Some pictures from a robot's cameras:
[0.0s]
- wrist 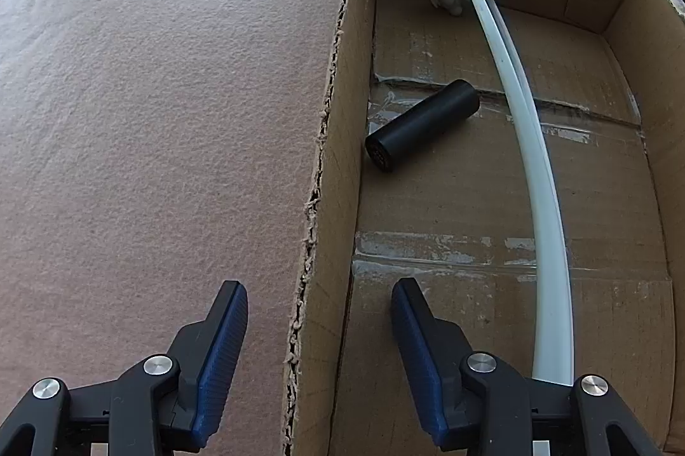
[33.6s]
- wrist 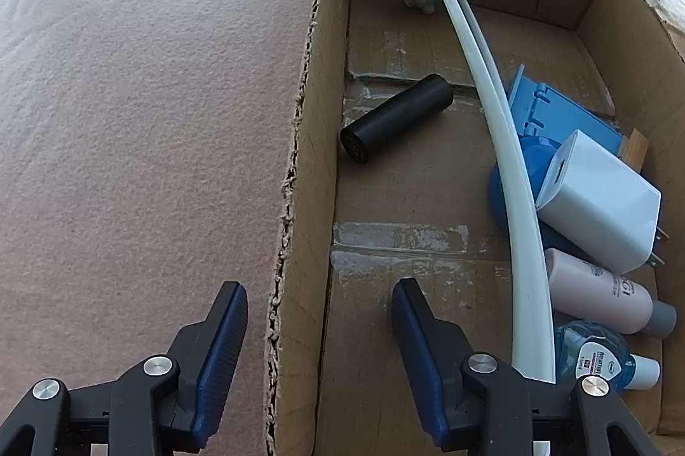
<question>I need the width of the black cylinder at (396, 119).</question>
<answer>Approx. 0.015 m</answer>
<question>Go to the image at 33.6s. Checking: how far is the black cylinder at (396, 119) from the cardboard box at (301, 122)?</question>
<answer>Approx. 0.067 m</answer>
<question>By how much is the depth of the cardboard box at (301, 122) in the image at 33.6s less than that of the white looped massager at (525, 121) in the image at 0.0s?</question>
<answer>0.025 m</answer>
